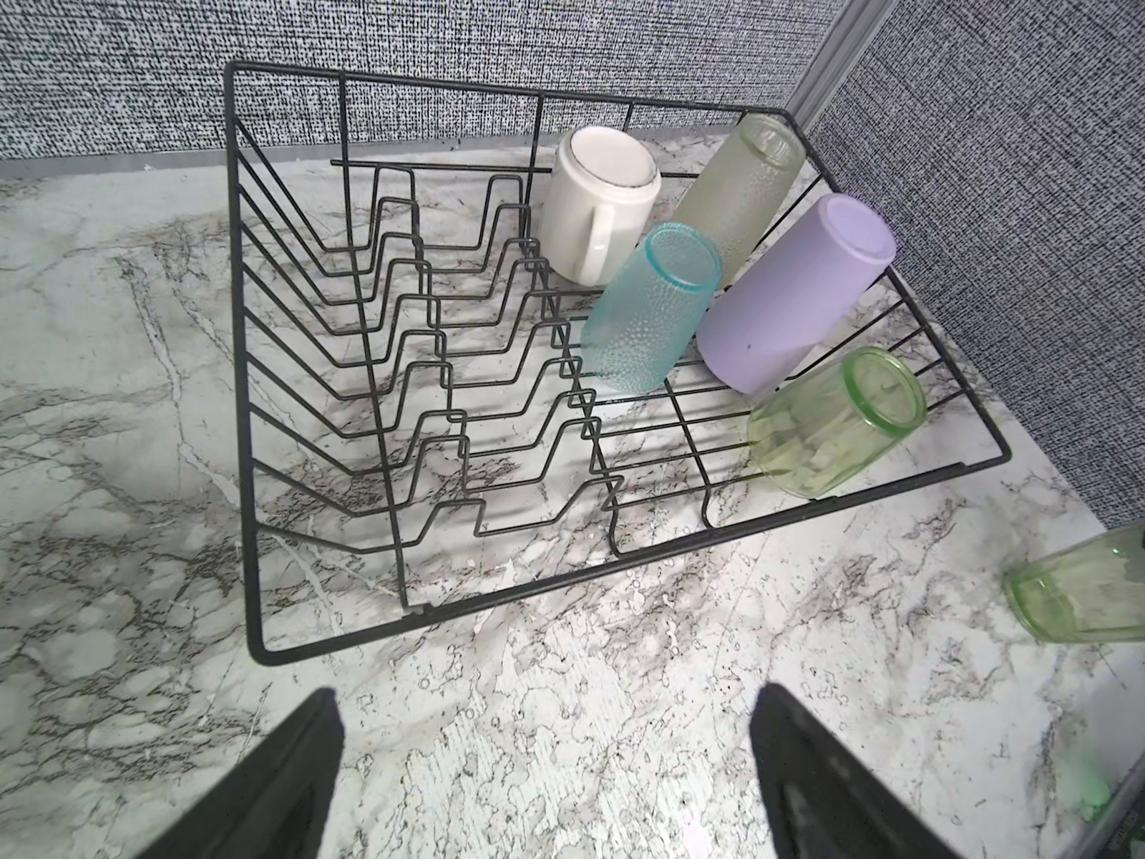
Question: open gripper how much for the pale tumbler at (654, 302) in metres? Leave out the unit.
Answer: 0.06

Question: How far into the scene is the dish rack, counting from the camera in metres? Leave out the unit.
Answer: 0.34

Question: From the white mug at (606, 177), how far is the pale tumbler at (654, 302) in metres? Leave out the unit.
Answer: 0.11

